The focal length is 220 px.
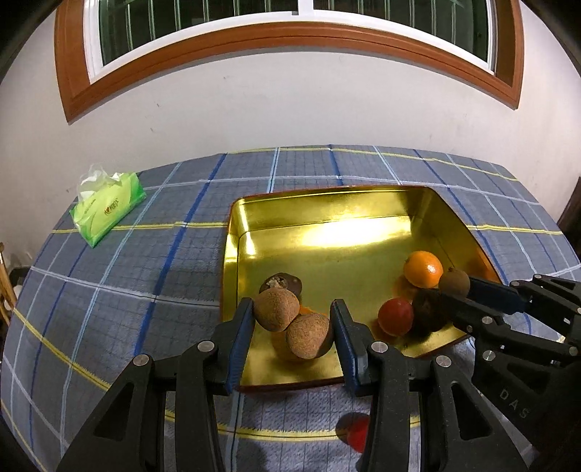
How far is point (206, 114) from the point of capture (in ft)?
1.508

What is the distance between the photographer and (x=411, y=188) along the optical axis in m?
0.233

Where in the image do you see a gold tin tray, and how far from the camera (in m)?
(326, 214), 0.250 m

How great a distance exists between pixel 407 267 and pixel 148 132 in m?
0.661

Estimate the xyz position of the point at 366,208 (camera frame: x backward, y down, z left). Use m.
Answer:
(-0.249, -0.044, -0.087)

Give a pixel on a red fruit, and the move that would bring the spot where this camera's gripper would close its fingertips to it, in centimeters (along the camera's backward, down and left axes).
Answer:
[395, 316], offset (-1.9, 1.8, -7.9)

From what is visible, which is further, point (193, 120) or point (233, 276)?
point (193, 120)

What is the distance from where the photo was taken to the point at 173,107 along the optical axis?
16.89 inches

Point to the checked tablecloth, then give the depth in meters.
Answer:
(108, 290), 0.199 meters

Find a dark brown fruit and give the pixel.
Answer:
(286, 283)

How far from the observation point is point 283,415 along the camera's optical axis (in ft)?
0.416

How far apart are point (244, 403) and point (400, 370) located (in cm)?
12.6

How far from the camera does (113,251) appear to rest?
0.243 metres

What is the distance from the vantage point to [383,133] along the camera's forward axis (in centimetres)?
51.4

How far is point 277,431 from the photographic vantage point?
0.118m

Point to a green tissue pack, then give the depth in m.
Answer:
(107, 208), 0.256 m

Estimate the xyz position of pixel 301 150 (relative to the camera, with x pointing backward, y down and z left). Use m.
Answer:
(-0.408, -0.184, -0.020)

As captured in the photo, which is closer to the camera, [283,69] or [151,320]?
[151,320]

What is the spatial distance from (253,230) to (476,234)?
312mm

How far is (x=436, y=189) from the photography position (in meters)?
0.316

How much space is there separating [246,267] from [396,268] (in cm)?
15.5

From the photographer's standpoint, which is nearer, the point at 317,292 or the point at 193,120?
the point at 317,292
